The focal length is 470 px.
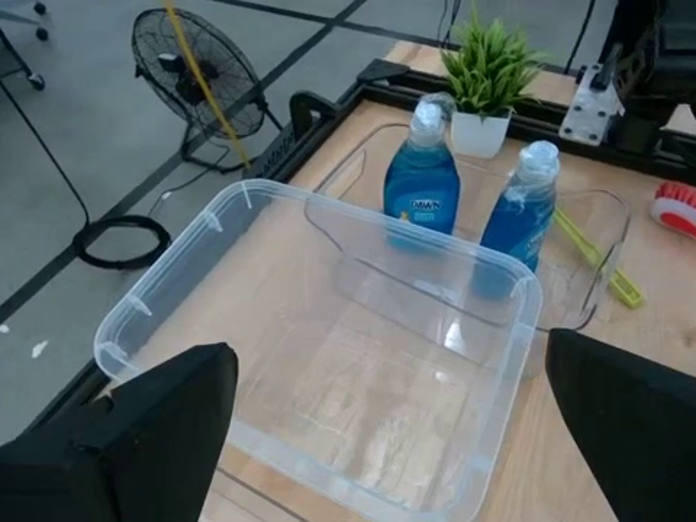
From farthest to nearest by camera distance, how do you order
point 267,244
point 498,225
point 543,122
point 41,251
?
point 41,251 > point 543,122 > point 267,244 > point 498,225

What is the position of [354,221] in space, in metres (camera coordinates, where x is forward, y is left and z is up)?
(0.363, -0.005, 0.031)

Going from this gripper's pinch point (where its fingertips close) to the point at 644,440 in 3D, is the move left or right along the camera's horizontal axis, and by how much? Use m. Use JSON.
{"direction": "right", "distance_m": 0.039}

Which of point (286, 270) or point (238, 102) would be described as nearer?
point (286, 270)

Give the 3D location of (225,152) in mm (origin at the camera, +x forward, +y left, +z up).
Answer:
(2009, 524, 462)

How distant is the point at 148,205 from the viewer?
1854mm

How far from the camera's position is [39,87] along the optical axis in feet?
8.28

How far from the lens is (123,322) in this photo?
0.31m

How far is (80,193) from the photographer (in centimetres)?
194.0

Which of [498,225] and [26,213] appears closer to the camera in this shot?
[498,225]

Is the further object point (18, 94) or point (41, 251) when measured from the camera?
point (18, 94)

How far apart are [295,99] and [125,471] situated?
66.6 centimetres

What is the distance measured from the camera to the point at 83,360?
142.6cm

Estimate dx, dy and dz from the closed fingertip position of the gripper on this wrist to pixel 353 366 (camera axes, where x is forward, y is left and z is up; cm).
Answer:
(32.6, 0.5, -7.7)

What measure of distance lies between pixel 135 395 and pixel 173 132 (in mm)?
2302

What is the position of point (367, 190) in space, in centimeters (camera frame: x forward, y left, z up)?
(58.2, -2.4, 8.7)

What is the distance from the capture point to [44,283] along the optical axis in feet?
5.39

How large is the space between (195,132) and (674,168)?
6.438ft

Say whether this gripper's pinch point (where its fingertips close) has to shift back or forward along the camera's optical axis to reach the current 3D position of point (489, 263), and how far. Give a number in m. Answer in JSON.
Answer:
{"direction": "forward", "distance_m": 0.214}

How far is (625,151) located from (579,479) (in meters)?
0.40

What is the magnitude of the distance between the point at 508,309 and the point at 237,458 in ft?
0.82

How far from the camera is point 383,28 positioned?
2646 millimetres

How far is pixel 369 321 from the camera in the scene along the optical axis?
464 mm

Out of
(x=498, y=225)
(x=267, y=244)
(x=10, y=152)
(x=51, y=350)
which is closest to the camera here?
(x=498, y=225)

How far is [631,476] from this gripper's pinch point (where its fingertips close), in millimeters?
52

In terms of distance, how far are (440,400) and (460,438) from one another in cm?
3.5

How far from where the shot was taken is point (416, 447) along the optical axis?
38.6 centimetres
